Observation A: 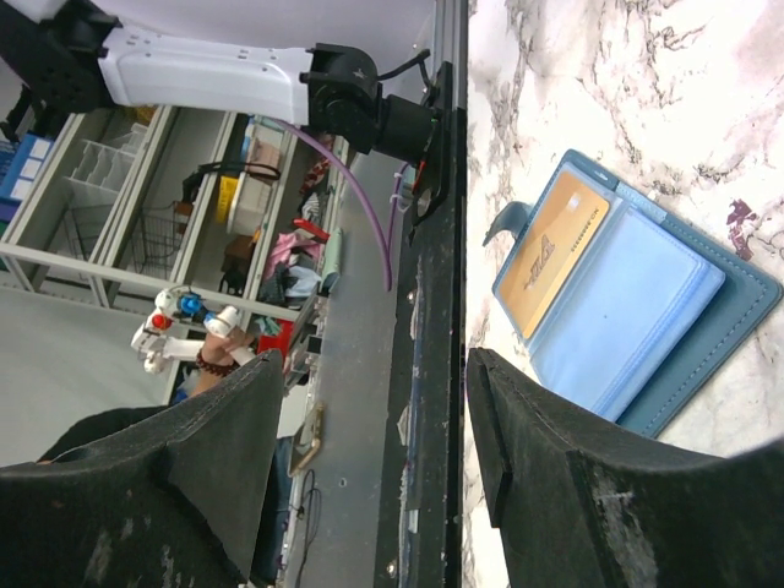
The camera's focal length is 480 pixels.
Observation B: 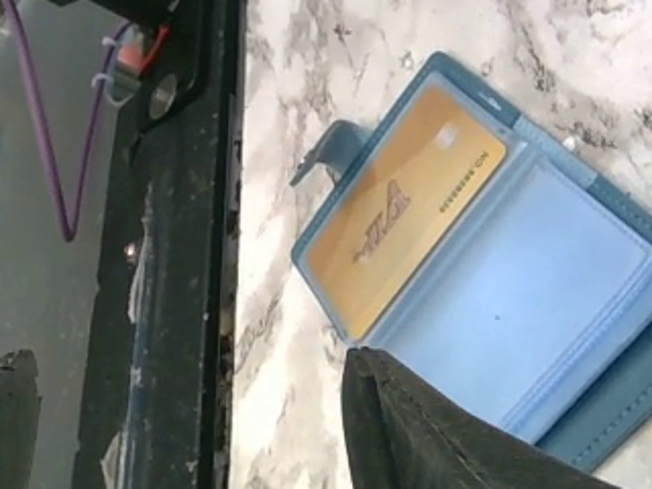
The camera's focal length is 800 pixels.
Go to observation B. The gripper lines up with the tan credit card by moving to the right.
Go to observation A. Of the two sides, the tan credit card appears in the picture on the right.
